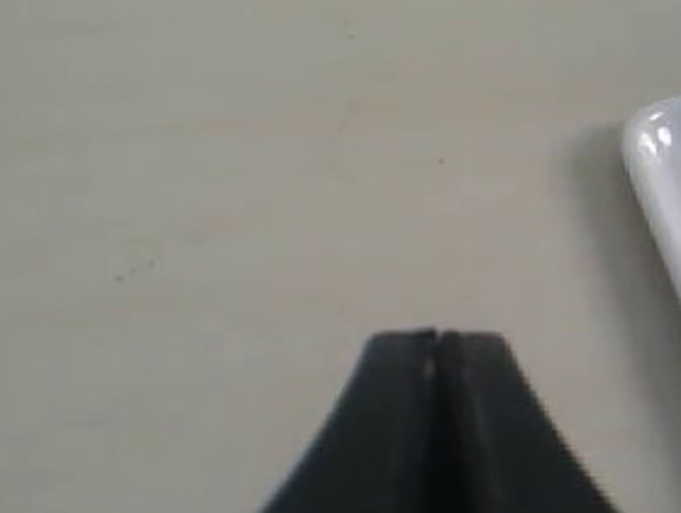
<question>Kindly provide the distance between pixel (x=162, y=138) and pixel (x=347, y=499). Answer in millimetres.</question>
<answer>355</answer>
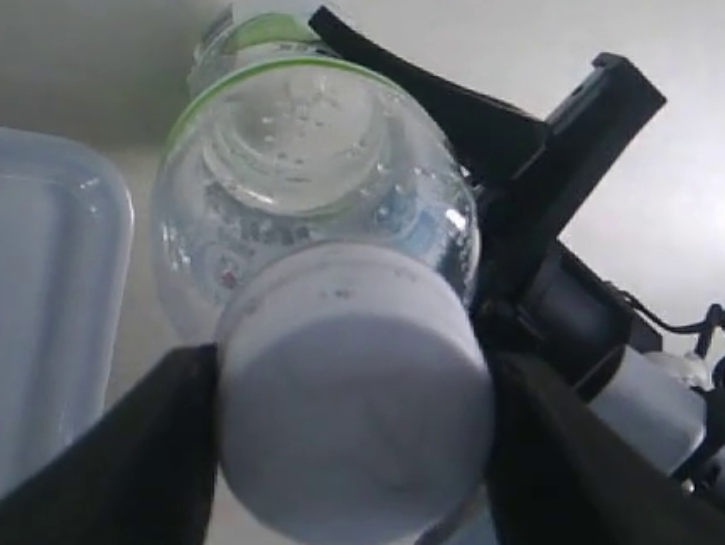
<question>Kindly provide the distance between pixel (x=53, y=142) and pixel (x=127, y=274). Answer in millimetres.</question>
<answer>58</answer>
